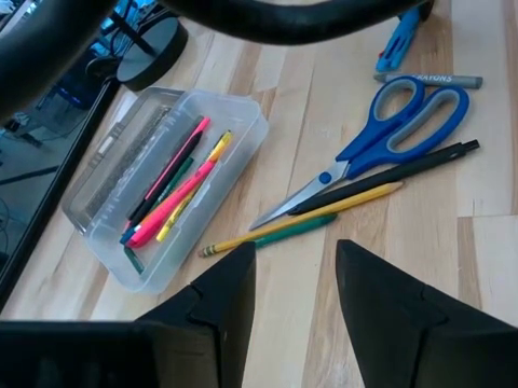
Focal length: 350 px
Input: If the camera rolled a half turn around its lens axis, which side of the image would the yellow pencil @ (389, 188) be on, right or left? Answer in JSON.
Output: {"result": "left"}
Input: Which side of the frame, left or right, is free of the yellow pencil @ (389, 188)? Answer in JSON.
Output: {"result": "left"}
